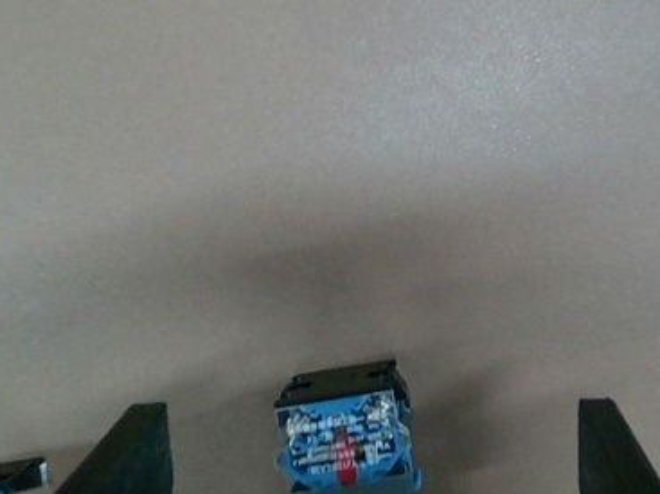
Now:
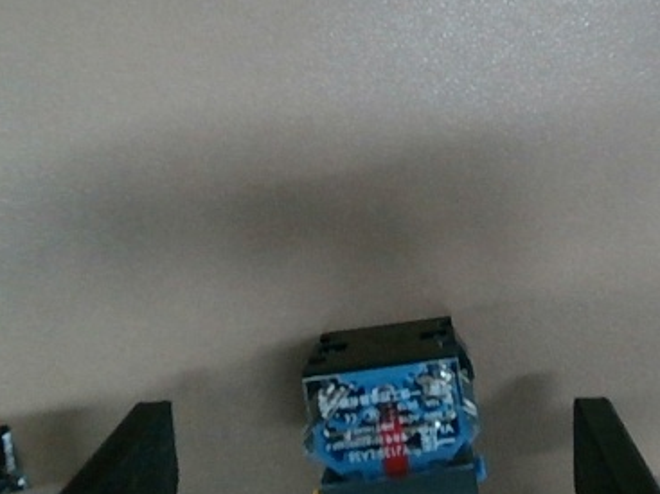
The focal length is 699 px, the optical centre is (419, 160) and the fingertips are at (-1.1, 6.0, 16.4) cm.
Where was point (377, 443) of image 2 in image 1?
[332, 459]
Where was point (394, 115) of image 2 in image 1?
[371, 191]
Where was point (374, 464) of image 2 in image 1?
[330, 475]
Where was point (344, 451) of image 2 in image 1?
[307, 466]
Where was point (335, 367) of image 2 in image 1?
[299, 400]
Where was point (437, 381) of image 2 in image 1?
[378, 409]
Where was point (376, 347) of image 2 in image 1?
[333, 384]
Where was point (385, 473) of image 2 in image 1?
[339, 482]
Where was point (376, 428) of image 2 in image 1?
[331, 447]
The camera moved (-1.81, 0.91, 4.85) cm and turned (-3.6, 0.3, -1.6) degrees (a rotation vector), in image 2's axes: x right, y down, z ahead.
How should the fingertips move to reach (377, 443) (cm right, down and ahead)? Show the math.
Match in image 1: (332, 459)
Lens distortion: small
With the camera's turn undone = (332, 459) rotated by (3.6, -0.3, 1.6) degrees = (323, 406)
Disparity in x = 323 - 377 = -54 px
Pixels from centre = 323 - 419 = -96 px
Depth = (focal length · move right - pixels from centre · move ahead) / disparity = (699 · (-1.81) - (-96) · 4.85) / (-54) = (-1265.19 - (-465.6)) / (-54) = -799.59 / (-54) = 14.8 cm
Right of the camera = (x - centre x) · depth / focal length = (377 - 419) · 14.8 / 699 = -0.9 cm
Down from the camera = (y - centre y) · depth / focal length = (443 - 160) · 14.8 / 699 = 6.0 cm
Offset = (right, down, depth) - fingertips = (-0.9, 6.0, 14.8) - (-1.1, 6.0, 16.4) = (0.2, 0.0, -1.6) cm
If I closed now, would that point be between the fingertips? yes
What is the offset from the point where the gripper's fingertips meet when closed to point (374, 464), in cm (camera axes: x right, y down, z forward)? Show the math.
Match in image 1: (330, 475)
Lens distortion: small
With the camera's turn undone = (330, 475) rotated by (3.6, -0.3, 1.6) degrees = (321, 421)
Disparity in x = 321 - 374 = -53 px
Pixels from centre = 321 - 419 = -98 px
Depth = (focal length · move right - pixels from centre · move ahead) / disparity = (699 · (-1.81) - (-98) · 4.85) / (-53) = (-1265.19 - (-475.3)) / (-53) = -789.89 / (-53) = 14.9 cm
Right of the camera = (x - centre x) · depth / focal length = (374 - 419) · 14.9 / 699 = -1.0 cm
Down from the camera = (y - centre y) · depth / focal length = (464 - 160) · 14.9 / 699 = 6.5 cm
Offset = (right, down, depth) - fingertips = (-1.0, 6.5, 14.9) - (-1.1, 6.0, 16.4) = (0.1, 0.5, -1.5) cm
If I closed now, would that point be between the fingertips? yes
